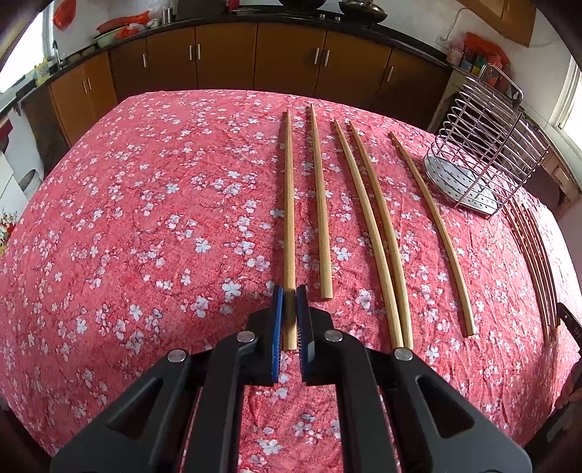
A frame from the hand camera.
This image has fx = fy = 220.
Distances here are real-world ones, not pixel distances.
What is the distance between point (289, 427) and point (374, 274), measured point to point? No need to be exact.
11 cm
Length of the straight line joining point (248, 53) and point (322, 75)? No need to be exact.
44 cm
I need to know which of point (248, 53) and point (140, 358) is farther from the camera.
point (248, 53)
